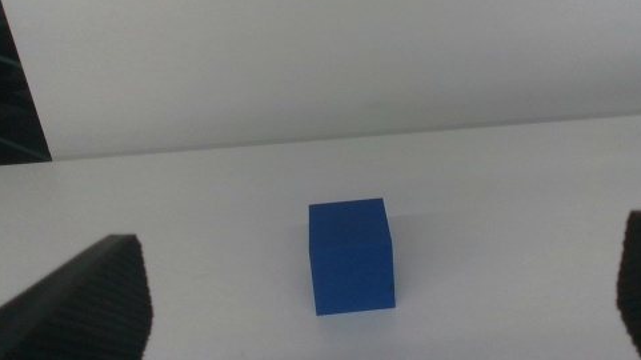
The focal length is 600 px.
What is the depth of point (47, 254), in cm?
44.6
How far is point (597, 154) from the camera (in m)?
0.537
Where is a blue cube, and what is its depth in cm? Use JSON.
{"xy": [351, 254], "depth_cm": 35.4}
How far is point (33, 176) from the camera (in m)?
0.552
